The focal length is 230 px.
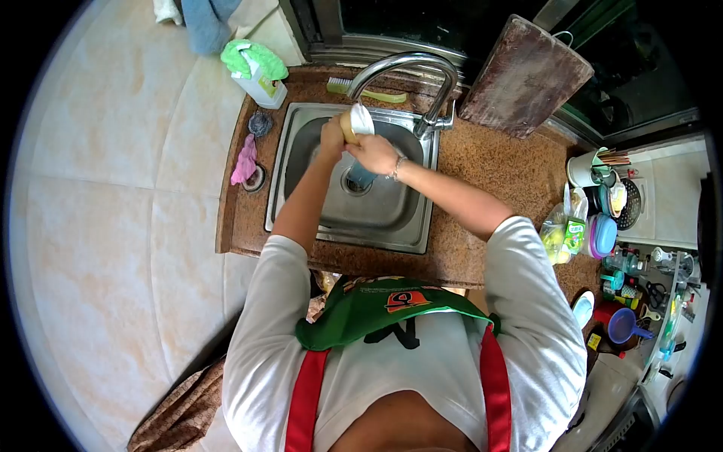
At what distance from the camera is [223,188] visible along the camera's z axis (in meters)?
0.550

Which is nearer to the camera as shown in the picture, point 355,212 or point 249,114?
point 249,114

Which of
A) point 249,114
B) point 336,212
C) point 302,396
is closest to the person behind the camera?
point 302,396

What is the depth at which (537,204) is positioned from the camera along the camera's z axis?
58.2cm

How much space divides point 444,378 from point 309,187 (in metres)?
0.346

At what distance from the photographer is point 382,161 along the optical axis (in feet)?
1.296

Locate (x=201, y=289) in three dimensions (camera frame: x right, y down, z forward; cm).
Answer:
(-42.8, 15.6, 48.4)

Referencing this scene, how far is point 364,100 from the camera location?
0.588 metres

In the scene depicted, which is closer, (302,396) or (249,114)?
(302,396)

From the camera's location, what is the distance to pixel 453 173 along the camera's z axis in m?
0.593

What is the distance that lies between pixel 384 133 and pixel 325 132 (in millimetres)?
265

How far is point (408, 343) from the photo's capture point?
9.09 inches

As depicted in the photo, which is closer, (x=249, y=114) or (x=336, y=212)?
(x=249, y=114)

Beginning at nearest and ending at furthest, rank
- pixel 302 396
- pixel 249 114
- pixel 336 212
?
1. pixel 302 396
2. pixel 249 114
3. pixel 336 212

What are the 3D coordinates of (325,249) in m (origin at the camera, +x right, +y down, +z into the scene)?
(-0.101, 0.052, 0.612)

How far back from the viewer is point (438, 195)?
352mm

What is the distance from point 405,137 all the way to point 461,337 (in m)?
0.641

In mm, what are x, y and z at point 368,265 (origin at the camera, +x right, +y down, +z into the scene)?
(13, 96, 608)

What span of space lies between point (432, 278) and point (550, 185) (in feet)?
1.745

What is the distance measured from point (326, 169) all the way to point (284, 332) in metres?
0.303

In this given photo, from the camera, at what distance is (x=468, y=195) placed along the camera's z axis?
1.082ft

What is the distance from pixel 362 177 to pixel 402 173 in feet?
1.403

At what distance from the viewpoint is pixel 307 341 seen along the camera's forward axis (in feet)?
0.728
